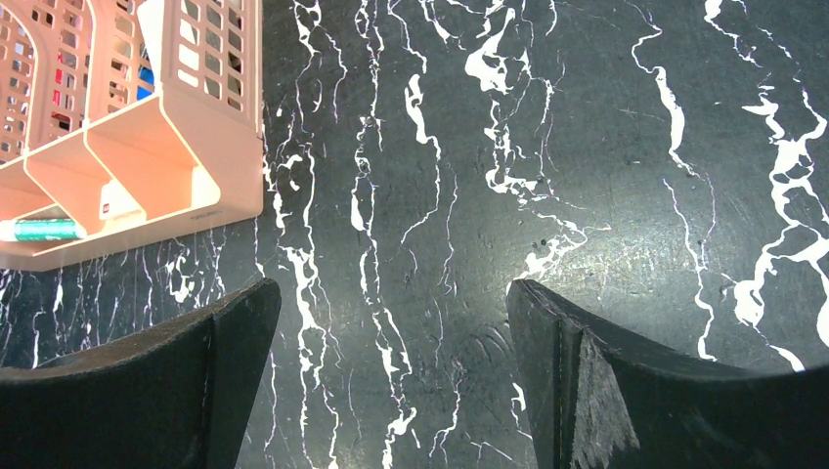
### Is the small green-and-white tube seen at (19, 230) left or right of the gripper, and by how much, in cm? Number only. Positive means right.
-33.5

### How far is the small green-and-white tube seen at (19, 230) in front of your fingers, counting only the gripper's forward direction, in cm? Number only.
16.4

